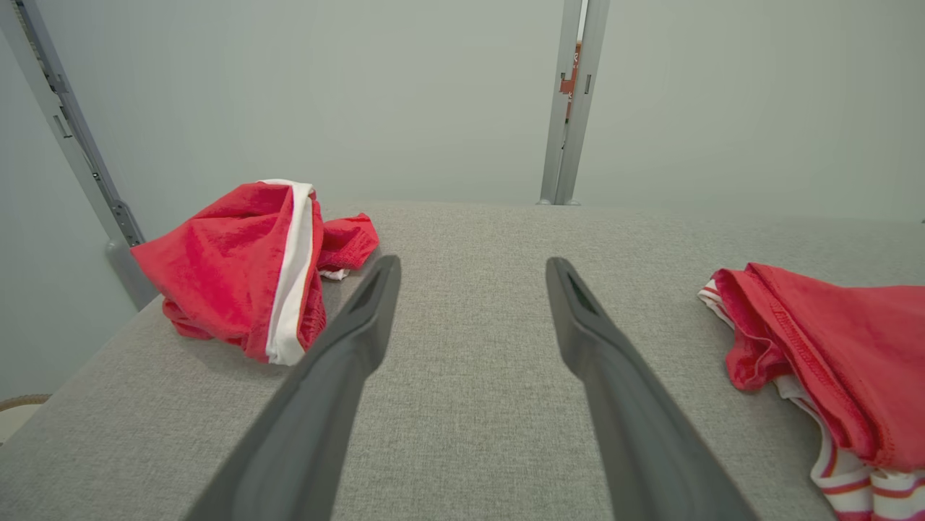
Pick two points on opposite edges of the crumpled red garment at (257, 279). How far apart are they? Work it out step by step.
Real size ≈ 18.9 cm
Edge pixels: (175, 328), (367, 216)
Apparent size = sqrt((367 - 175)^2 + (328 - 216)^2) = 222 px
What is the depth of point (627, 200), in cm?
78.9
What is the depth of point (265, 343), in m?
0.21
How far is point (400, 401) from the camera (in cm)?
21.6
